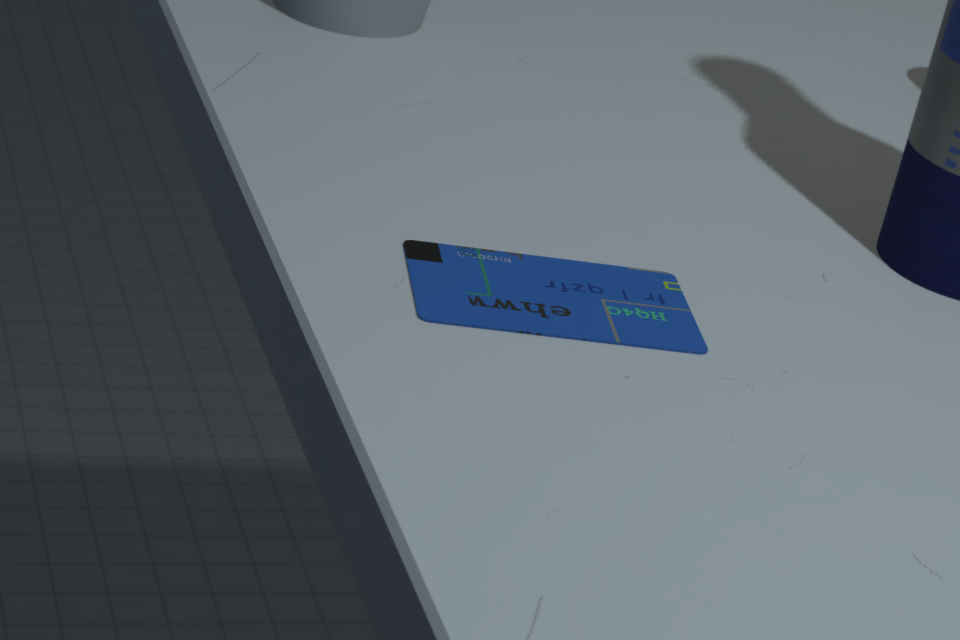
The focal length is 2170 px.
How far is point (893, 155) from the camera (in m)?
0.819
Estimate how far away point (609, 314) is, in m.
0.640
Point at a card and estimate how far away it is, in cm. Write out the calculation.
Pixel: (550, 297)
Edge pixels: (410, 279), (692, 315)
Span in pixels = √((692 - 410)² + (315 - 279)²) = 284 px
Physical span ≈ 8.6 cm
Distance from the camera = focal length × physical span / span in pixels = 2170 × 8.6 / 284 = 65.7 cm
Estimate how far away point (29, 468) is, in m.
2.243
